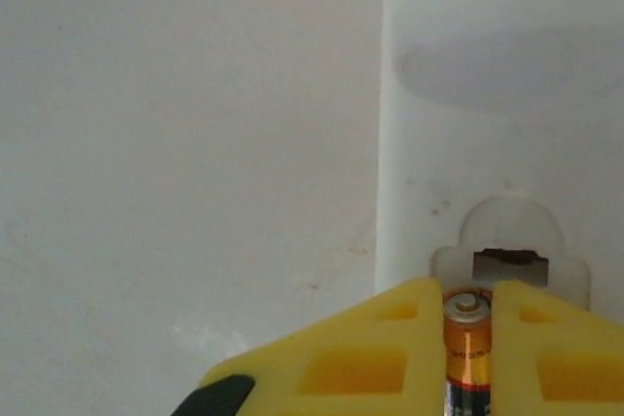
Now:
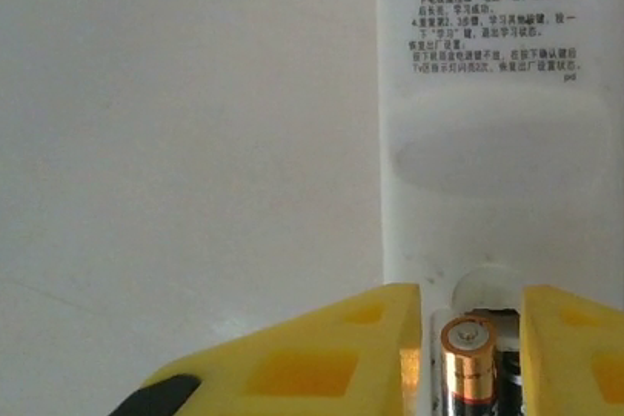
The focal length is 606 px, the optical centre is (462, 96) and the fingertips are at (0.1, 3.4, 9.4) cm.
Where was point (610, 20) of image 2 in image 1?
out of view
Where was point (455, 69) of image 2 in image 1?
out of view
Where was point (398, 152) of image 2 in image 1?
[404, 56]
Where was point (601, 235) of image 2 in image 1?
out of view
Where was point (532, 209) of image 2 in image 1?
[562, 127]
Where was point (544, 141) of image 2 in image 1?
[581, 46]
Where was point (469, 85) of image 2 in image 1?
out of view
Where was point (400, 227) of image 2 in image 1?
[400, 147]
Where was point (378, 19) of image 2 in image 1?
out of view
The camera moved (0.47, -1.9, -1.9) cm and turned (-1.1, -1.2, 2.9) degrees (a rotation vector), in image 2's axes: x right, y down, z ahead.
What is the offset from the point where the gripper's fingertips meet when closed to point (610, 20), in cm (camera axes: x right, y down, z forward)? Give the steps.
In image 1: out of view, so can't triangulate
Depth ≈ 11.0 cm
Right of the camera = (x - centre x) * depth / focal length = (610 - 462) * 11.0 / 606 = 2.7 cm
Down from the camera = (y - centre y) * depth / focal length = (20 - 96) * 11.0 / 606 = -1.4 cm
Offset = (right, down, depth) - fingertips = (2.7, -1.4, 11.0) - (0.1, 3.4, 9.4) = (2.6, -4.8, 1.6) cm
Between the fingers? no
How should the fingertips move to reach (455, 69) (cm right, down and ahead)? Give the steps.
In image 1: out of view, so can't triangulate
Depth ≈ 11.4 cm
Right of the camera = (x - centre x) * depth / focal length = (455 - 462) * 11.4 / 606 = -0.1 cm
Down from the camera = (y - centre y) * depth / focal length = (69 - 96) * 11.4 / 606 = -0.5 cm
Offset = (right, down, depth) - fingertips = (-0.1, -0.5, 11.4) - (0.1, 3.4, 9.4) = (-0.2, -3.9, 2.0) cm
Between the fingers? no
